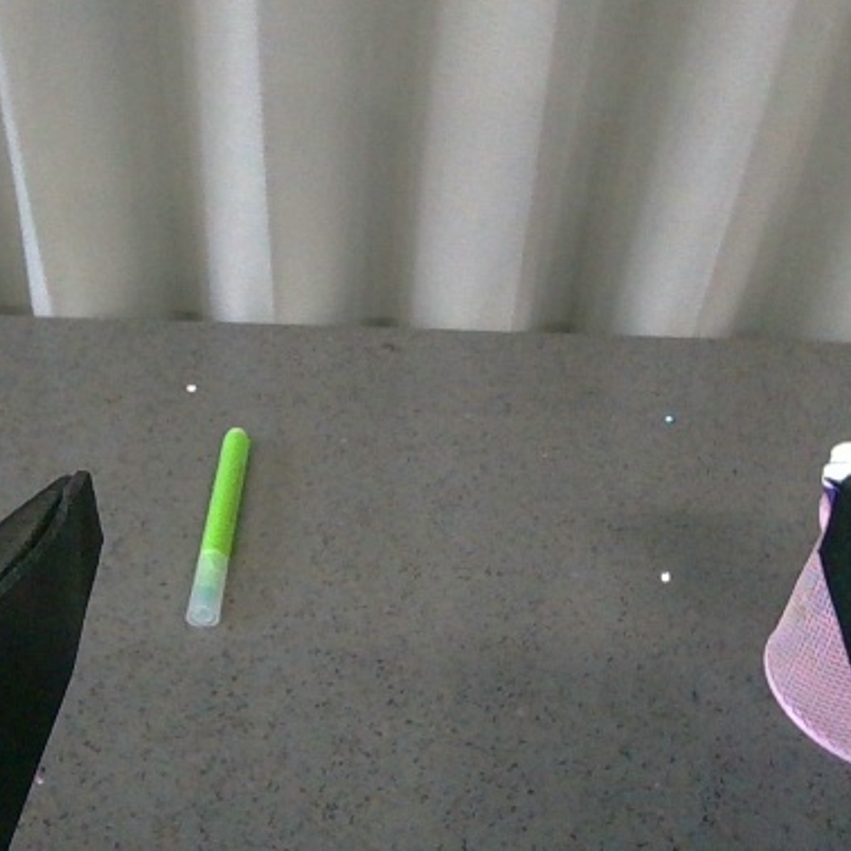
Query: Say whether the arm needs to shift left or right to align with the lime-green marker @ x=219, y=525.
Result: left
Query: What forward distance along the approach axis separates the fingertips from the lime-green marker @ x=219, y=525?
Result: 27.9cm
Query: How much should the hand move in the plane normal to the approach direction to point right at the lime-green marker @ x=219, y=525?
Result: 8.8cm left, 25.9cm down
